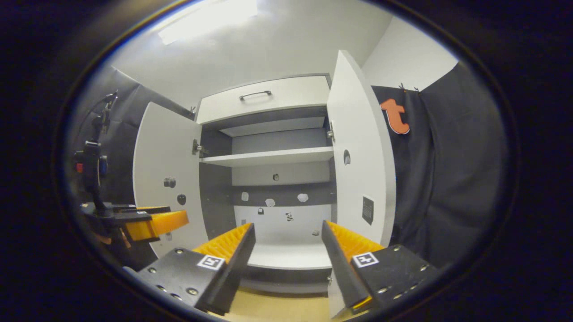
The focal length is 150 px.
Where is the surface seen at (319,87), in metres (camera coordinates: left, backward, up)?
(-0.077, -0.291, 0.208)

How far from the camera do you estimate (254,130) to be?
457mm

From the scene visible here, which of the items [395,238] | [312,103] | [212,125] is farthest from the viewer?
[395,238]

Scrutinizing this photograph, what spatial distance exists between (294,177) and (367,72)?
4.946 ft

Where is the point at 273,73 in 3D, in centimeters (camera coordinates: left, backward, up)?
(12.5, -100.5, 89.6)

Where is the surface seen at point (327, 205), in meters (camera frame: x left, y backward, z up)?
(-0.145, -0.490, -0.169)

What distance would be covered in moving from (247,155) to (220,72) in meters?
1.114

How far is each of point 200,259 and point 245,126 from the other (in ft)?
1.357

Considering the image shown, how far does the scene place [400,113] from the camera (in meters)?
0.457

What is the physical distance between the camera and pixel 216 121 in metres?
0.320

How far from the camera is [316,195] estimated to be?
0.491 metres

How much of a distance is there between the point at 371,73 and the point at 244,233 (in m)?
1.659

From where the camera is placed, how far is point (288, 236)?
48.2 cm

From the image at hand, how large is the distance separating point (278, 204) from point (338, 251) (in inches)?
16.75

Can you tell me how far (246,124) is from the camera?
0.366m

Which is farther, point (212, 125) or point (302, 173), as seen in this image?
point (302, 173)

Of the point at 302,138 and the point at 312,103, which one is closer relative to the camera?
the point at 312,103

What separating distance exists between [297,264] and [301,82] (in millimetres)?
617

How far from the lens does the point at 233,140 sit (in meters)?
0.512

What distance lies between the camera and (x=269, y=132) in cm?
49.6

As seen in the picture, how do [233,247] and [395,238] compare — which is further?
[395,238]

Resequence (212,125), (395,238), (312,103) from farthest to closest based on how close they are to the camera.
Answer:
(395,238), (212,125), (312,103)

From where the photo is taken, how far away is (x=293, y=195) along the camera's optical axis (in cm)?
49.2
